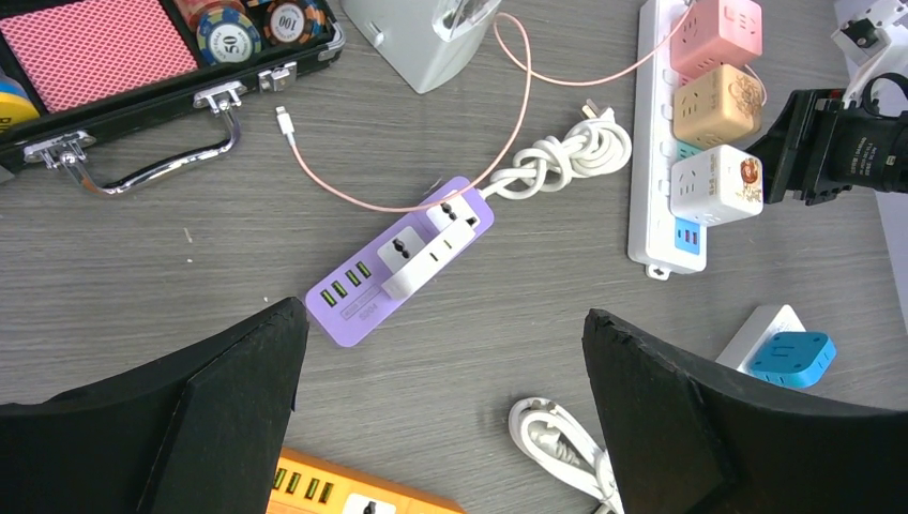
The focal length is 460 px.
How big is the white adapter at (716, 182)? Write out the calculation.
Physical size ≈ 7.6 cm
Edges: (716, 147), (716, 225)
Size in the image = 225 - 147 = 78 px
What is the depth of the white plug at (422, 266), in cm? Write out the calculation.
Physical size ≈ 6.8 cm
Edges: (390, 296), (469, 225)
Size in the image = √((469 - 390)² + (296 - 225)²) = 106 px
Distance = focal length · physical size / size in the image = 460 · 6.8 / 106 = 29.5 cm
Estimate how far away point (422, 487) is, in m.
0.348
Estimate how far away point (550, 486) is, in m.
0.388
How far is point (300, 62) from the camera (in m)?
0.330
